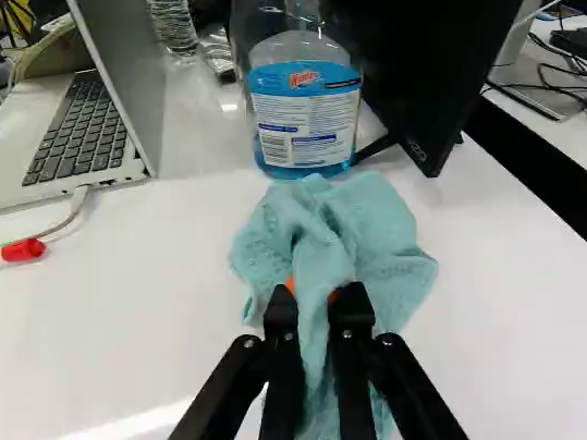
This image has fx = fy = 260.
Prompt: is the black monitor @ 428,58 more distant from the lens than the red-capped marker @ 20,251
Write 1 for yes and 0 for no.
Response: 0

Prompt: Which sits further from the lens, the open laptop @ 81,123 or the tabletop @ 146,319?
Response: the open laptop

Prompt: In the actual world, the surface at 431,241 is how far from the red-capped marker @ 20,251?
Response: around 36.5 cm

Prompt: What's the camera depth reading for the surface at 283,104?
Response: around 22.4 cm

